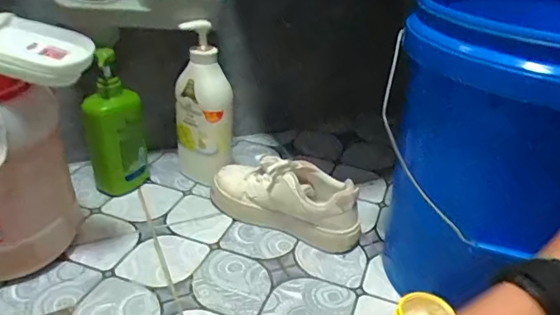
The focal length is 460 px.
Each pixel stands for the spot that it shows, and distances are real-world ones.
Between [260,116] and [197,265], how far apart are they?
1.571ft

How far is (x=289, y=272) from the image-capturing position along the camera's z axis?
646 millimetres

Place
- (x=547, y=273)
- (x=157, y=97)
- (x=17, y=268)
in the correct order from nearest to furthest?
(x=547, y=273) < (x=17, y=268) < (x=157, y=97)

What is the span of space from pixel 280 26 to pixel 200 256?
488mm

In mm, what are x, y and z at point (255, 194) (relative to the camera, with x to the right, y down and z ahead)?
(-37, 57, 708)

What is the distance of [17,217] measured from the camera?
545mm

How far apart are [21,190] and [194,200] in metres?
0.30

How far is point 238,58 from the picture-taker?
879mm

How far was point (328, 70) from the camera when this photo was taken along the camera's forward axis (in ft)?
3.63

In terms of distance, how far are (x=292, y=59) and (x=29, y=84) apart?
61.5 cm

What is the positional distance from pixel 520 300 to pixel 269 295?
407 millimetres

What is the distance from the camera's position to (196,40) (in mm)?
775

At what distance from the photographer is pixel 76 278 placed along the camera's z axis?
2.009 ft

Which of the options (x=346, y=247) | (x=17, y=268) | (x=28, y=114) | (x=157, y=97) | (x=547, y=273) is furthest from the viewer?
(x=157, y=97)

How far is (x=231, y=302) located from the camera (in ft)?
1.94

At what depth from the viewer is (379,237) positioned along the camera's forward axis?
2.386 feet

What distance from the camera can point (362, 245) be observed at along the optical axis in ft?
2.32

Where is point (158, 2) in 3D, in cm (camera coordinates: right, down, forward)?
(-18.1, -23.0, 68.1)

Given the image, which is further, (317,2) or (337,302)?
(317,2)

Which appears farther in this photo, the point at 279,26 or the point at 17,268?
the point at 279,26

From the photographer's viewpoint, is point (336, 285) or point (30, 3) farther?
point (30, 3)

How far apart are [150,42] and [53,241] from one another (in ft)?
1.13

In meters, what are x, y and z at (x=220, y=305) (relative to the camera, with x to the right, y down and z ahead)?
(-0.076, 0.189, 0.588)
